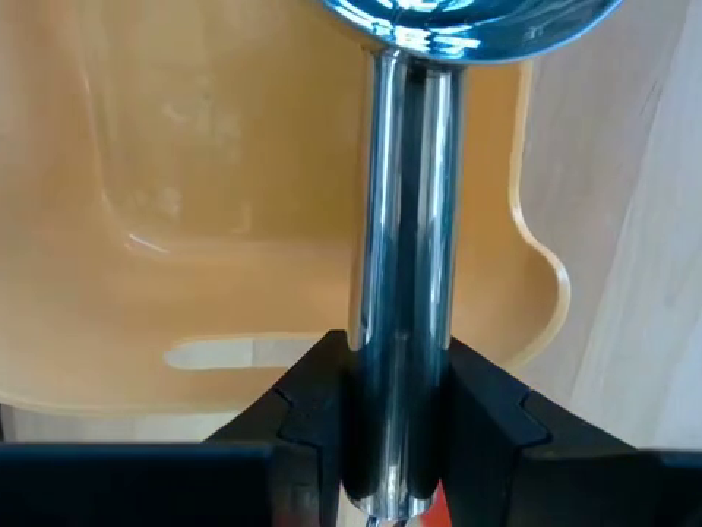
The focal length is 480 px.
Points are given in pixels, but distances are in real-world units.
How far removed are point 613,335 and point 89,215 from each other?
216mm

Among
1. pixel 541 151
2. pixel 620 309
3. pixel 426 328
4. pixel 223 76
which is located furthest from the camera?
pixel 620 309

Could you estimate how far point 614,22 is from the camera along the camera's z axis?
6.58 inches

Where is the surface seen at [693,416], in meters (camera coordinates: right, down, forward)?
(0.164, 0.073, 0.227)

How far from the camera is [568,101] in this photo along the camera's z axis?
0.570ft

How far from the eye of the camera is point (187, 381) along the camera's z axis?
12.2 cm

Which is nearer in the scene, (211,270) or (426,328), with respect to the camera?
(426,328)

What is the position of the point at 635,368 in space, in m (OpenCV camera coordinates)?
(0.128, 0.047, 0.215)

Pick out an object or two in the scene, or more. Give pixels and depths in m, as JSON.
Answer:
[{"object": "silver scoop", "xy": [407, 264], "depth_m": 0.078}, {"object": "orange container", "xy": [161, 220], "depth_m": 0.170}]

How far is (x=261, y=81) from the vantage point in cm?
16.0

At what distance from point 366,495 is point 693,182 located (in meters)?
0.186

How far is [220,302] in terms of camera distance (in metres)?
0.169

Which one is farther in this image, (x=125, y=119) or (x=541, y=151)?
(x=541, y=151)

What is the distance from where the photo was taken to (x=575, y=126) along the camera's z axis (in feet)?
0.581

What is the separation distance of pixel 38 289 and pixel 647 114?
0.712ft

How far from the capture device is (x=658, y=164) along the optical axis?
0.608ft

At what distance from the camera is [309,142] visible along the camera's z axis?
0.550ft
